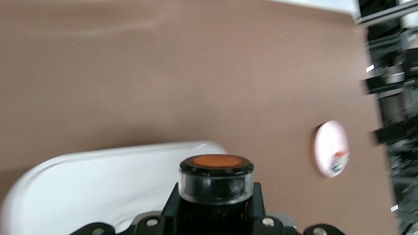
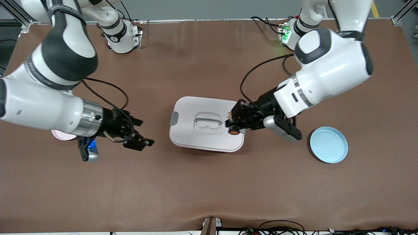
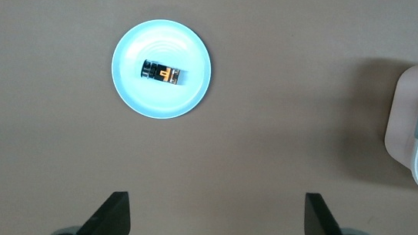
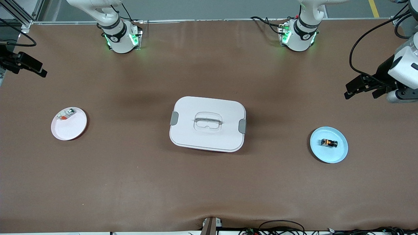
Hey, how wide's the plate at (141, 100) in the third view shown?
about 18.7 centimeters
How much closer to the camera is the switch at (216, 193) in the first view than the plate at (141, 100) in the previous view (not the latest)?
45.3 centimeters
